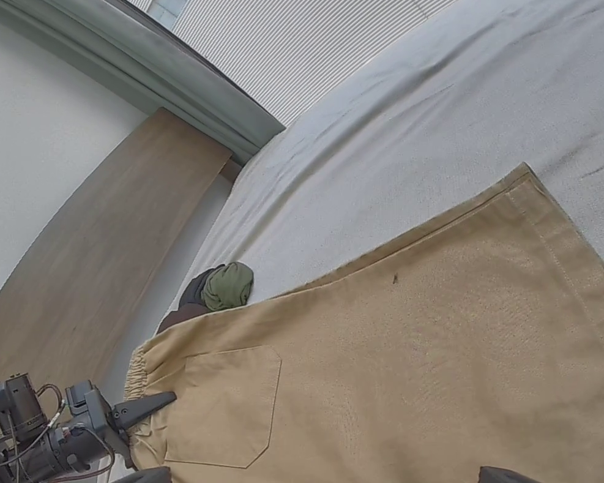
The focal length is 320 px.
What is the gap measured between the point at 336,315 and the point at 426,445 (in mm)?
148

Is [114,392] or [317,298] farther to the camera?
[114,392]

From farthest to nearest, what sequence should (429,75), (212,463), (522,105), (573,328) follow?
(429,75) → (522,105) → (212,463) → (573,328)

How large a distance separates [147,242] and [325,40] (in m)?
0.979

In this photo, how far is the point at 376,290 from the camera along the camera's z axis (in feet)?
0.885

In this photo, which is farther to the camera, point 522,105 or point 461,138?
point 461,138

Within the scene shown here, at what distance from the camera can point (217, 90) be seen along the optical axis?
1256 millimetres

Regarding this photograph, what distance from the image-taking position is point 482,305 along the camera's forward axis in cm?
18.8

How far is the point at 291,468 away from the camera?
0.642 feet

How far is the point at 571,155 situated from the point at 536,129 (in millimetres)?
58

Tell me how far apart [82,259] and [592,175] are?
45.63 inches

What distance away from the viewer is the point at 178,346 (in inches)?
13.81

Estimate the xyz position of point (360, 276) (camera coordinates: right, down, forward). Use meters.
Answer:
(0.054, 0.031, 0.288)

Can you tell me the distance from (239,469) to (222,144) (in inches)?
56.18

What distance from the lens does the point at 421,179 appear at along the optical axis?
13.26 inches

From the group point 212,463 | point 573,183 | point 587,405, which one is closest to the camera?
point 587,405

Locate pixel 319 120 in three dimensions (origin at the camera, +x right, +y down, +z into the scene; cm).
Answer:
(4.8, -35.5, 92.7)

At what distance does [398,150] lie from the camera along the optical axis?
16.62 inches

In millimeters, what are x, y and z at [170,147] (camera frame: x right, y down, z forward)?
(-547, -407, 1302)

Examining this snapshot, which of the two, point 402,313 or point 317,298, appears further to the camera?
point 317,298

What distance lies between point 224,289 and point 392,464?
1.339ft

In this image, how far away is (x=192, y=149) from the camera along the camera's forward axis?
4.466 ft

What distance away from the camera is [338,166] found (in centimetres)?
55.4
